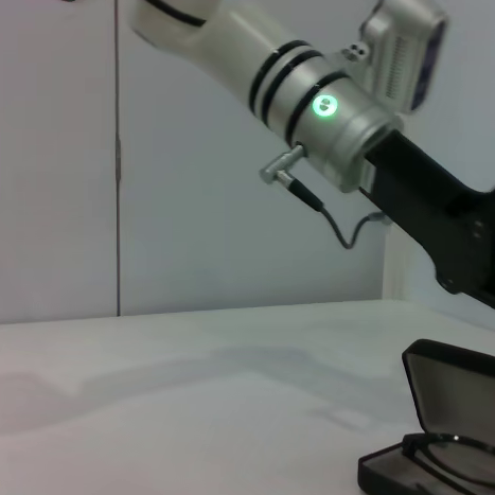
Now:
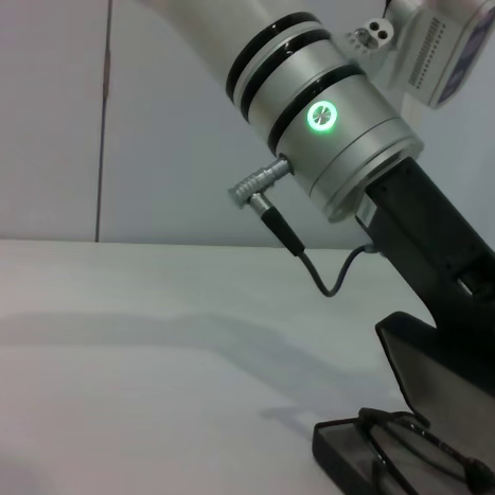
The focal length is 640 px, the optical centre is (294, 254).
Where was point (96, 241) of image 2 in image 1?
[122, 312]
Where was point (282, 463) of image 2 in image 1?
[331, 492]
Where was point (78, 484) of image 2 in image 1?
out of view
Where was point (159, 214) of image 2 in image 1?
[178, 282]
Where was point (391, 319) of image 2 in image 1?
[414, 345]
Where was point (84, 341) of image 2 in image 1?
[130, 402]
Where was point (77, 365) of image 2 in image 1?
[129, 423]
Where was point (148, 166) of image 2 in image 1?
[166, 238]
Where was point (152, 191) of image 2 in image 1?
[170, 260]
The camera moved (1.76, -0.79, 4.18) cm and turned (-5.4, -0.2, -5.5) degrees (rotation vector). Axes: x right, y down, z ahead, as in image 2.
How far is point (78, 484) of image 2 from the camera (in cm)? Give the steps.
Match in image 1: out of view, so can't triangulate
Estimated depth ~ 29.3 cm
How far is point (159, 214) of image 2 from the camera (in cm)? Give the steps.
Match in image 1: (178, 282)
Lens distortion: small
Without the rotation = (178, 282) rotated by (5.4, 0.2, 5.5) degrees = (181, 211)
Disparity in x = 181 - 159 = 22 px
Pixels from centre = 181 - 294 = -113 px
Depth = (focal length * move right - pixels from centre * move ahead) / disparity = (640 * 1.76 - (-113) * 4.18) / 22 = (1126.4 - (-472.34)) / 22 = 1598.74 / 22 = 72.7 cm
